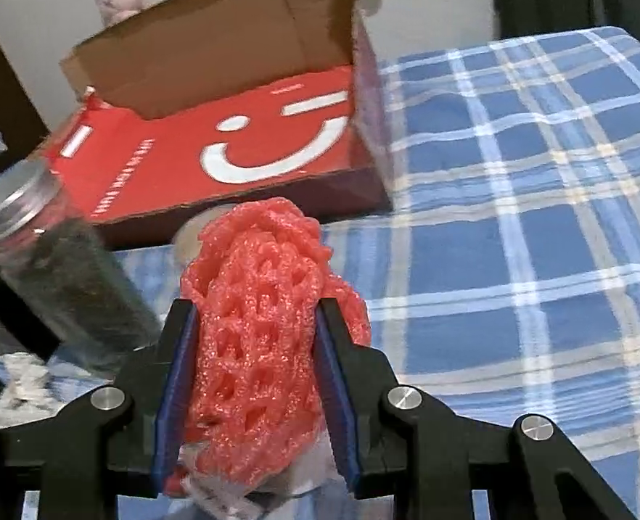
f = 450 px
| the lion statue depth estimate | Not in frame. |
| Distance (the spot at column 396, row 66, the open cardboard box at column 256, row 157) | 0.183 metres. |
| the spot at column 363, row 410–the spot at column 305, row 304 distance | 0.040 metres. |
| which nearer the metal lid vs the spot at column 579, row 481 | The spot at column 579, row 481. |
